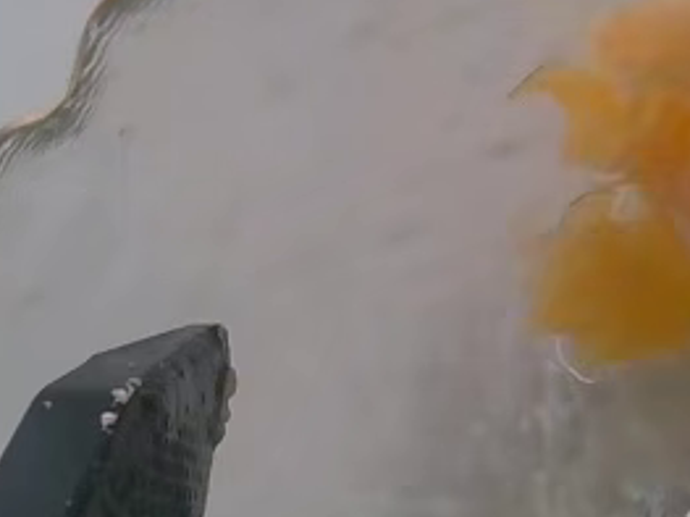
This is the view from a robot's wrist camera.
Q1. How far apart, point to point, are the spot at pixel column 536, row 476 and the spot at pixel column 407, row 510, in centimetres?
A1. Just about 1.8cm.

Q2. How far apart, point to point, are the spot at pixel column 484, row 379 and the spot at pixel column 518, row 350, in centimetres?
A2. Just about 0.6cm.

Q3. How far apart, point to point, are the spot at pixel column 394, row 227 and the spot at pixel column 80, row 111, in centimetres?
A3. Just about 6.9cm.

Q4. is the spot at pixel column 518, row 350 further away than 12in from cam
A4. No

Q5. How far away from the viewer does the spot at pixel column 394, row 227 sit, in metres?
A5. It's roughly 0.137m from the lens.

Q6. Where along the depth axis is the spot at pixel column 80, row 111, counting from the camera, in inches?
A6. I'd estimate 7.0in.

